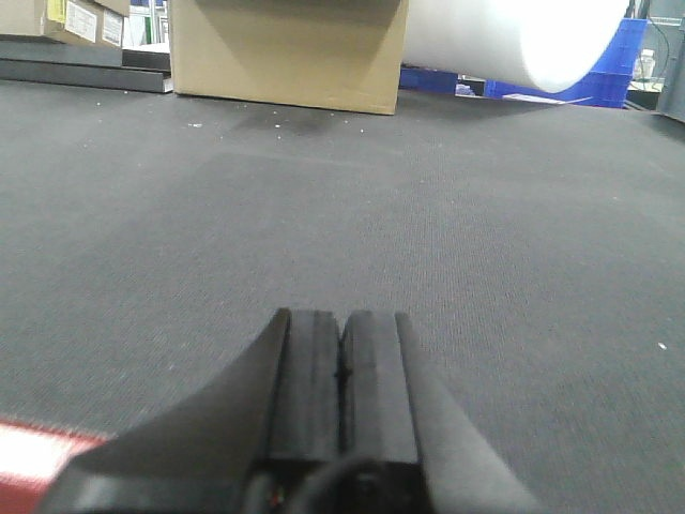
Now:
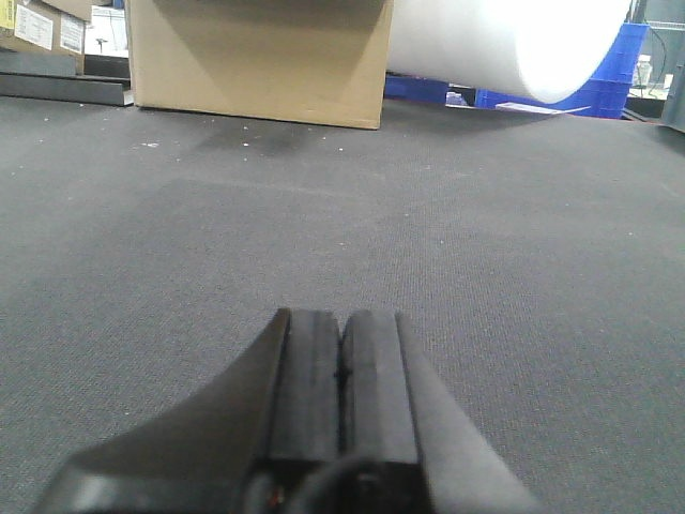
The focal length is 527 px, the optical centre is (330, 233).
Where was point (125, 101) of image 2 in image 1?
[165, 88]
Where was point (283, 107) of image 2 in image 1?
[307, 94]
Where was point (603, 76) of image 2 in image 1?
[604, 69]
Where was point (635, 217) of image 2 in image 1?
[621, 187]
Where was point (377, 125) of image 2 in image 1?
[393, 111]
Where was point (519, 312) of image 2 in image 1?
[515, 249]
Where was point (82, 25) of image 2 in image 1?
[121, 20]
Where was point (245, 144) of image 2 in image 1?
[277, 125]
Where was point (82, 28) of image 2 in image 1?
[121, 22]
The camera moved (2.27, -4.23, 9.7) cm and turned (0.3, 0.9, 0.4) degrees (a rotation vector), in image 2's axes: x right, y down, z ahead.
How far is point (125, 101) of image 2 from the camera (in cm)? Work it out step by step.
Match in image 1: (165, 88)
Lens distortion: small
With the camera's turn undone = (165, 88) rotated by (-0.3, -0.9, -0.4) degrees = (155, 91)
Parallax in x = 155 - 125 = 30 px
Pixels from centre = 155 - 330 = -175 px
Depth = (focal length × move right - pixels from centre × move ahead) / parallax = (527 × 2.27 - (-175) × 9.7) / 30 = (1196.29 - (-1697.5)) / 30 = 2893.79 / 30 = 96.5 cm
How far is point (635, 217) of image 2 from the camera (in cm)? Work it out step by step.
Match in image 1: (621, 187)
Lens distortion: small
With the camera's turn undone = (621, 187) rotated by (-0.3, -0.9, -0.4) degrees = (610, 188)
Parallax in y = 188 - 217 = -29 px
Pixels from centre = 188 - 233 = -45 px
Depth = (focal length × move down - pixels from centre × move ahead) / parallax = (527 × (-4.23) - (-45) × 9.7) / (-29) = (-2229.21 - (-436.5)) / (-29) = -1792.71 / (-29) = 61.8 cm
